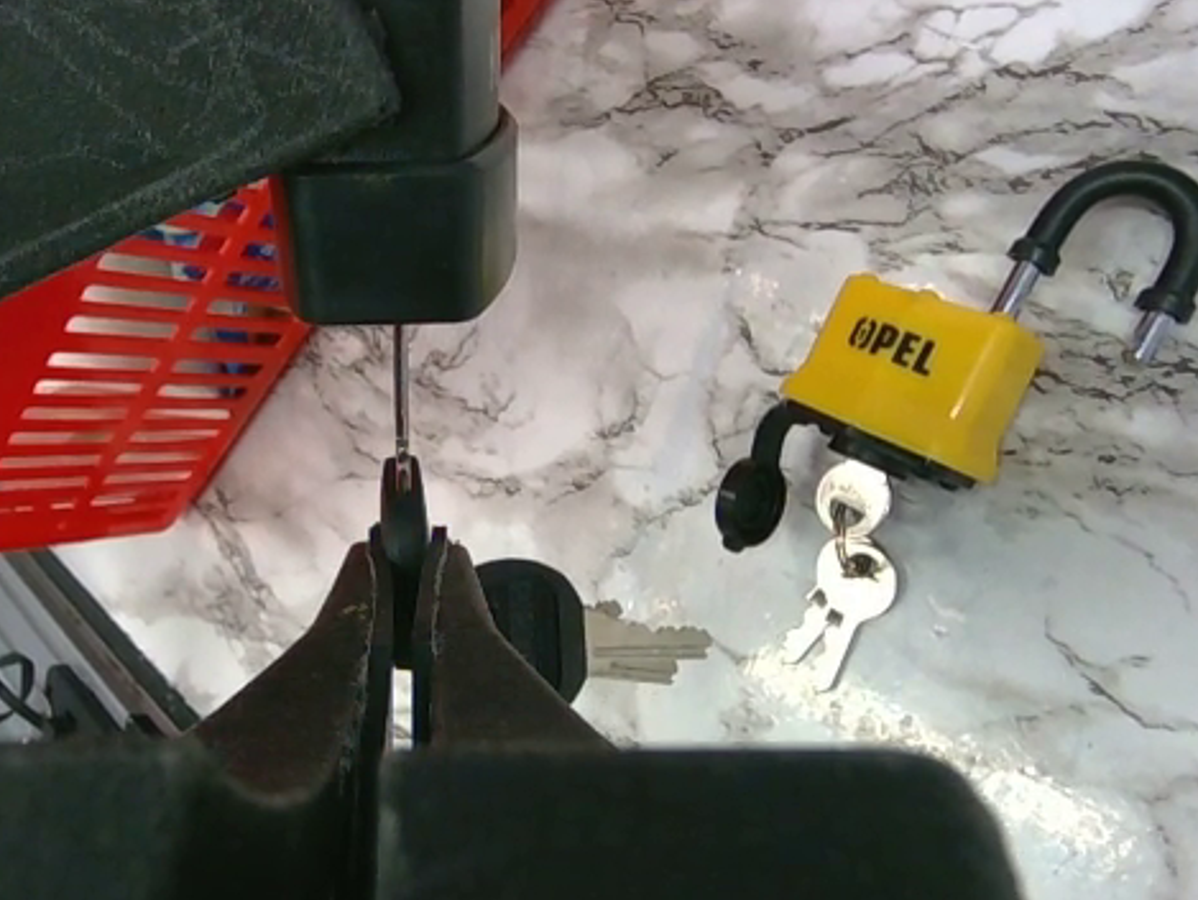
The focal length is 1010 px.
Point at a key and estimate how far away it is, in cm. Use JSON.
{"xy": [851, 594], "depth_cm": 25.1}
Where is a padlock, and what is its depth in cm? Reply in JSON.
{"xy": [915, 382], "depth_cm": 21.8}
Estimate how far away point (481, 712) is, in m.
0.09
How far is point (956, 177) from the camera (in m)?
0.24
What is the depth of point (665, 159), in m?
0.31
